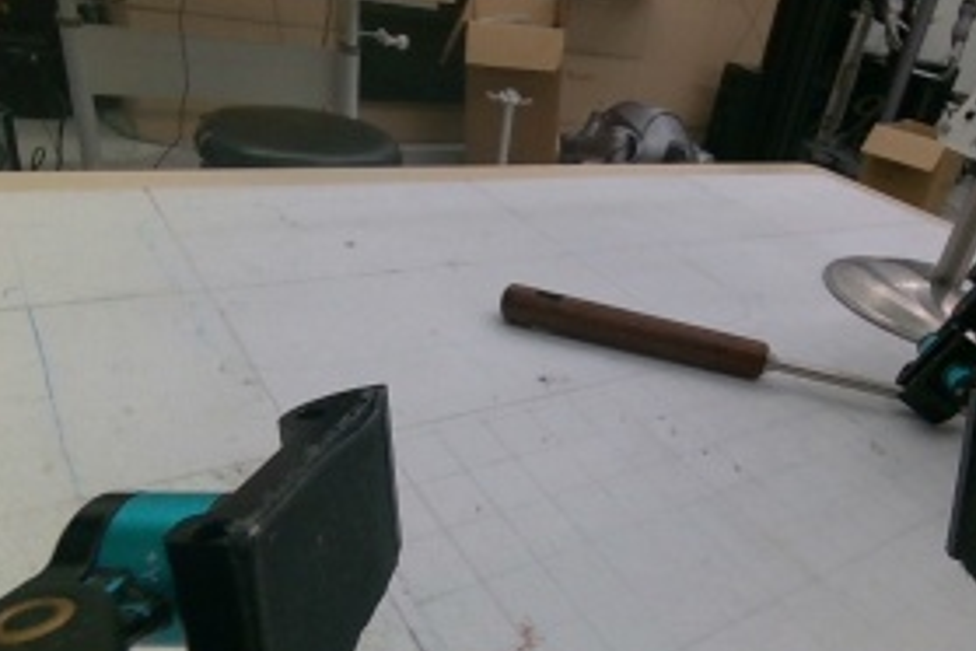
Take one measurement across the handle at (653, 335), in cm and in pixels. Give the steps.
True span: about 12.5 cm
Edges: (501, 300), (763, 362)
Span in pixels = sqrt((763 - 501)^2 + (362 - 300)^2) = 269 px
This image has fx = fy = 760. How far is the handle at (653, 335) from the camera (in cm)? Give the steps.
Distance from the camera = focal length * true span / span in pixels = 760 * 12.5 / 269 = 35.3 cm
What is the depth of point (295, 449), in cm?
8.0
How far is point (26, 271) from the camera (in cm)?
32.2
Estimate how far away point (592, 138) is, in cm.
269.7
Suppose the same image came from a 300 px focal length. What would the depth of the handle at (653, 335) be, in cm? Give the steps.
Distance from the camera = focal length * true span / span in pixels = 300 * 12.5 / 269 = 13.9 cm
